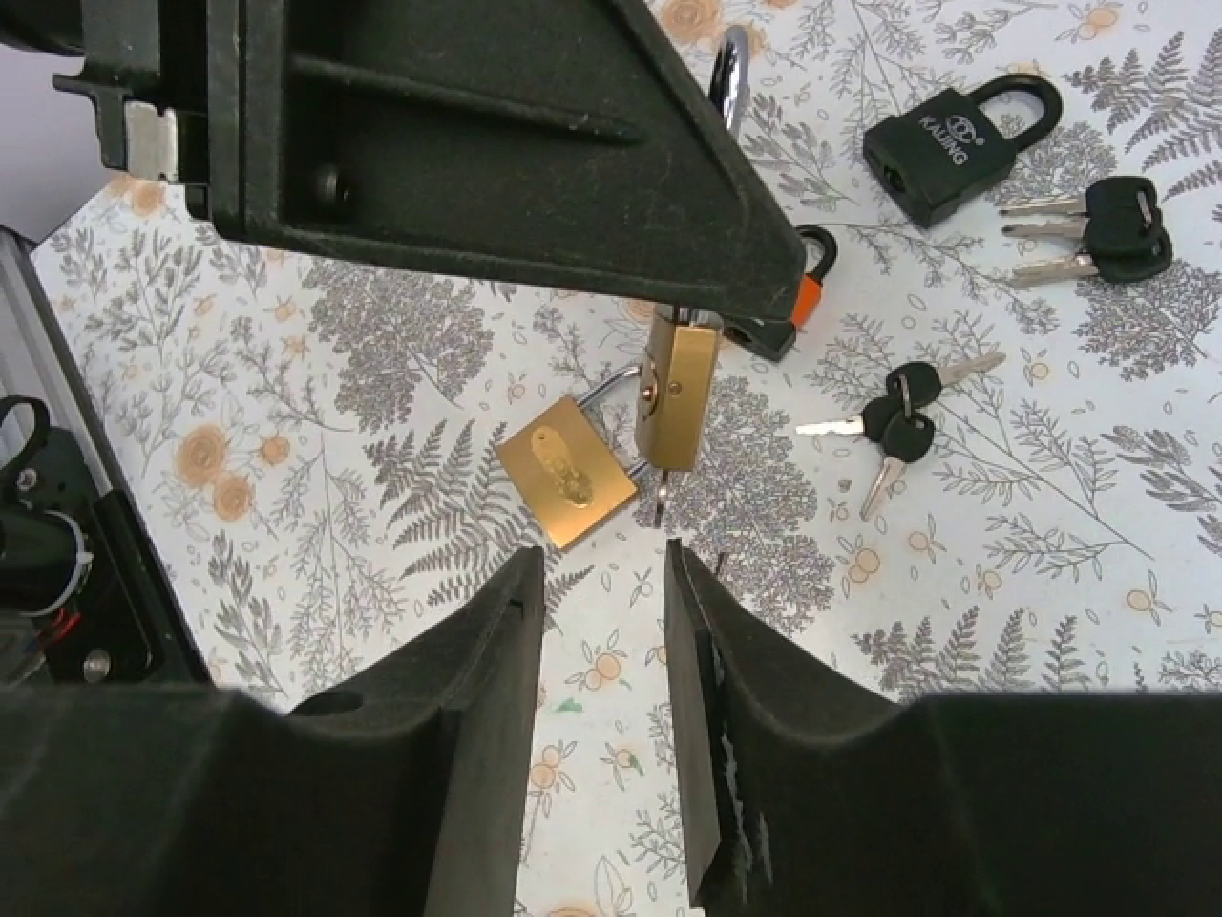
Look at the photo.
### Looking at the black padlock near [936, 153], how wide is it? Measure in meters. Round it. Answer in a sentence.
I'd say 0.05m.

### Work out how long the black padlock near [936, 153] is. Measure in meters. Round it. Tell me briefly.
Around 0.09m, longest side.

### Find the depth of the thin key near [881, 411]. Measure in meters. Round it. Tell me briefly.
Depth: 0.35m.

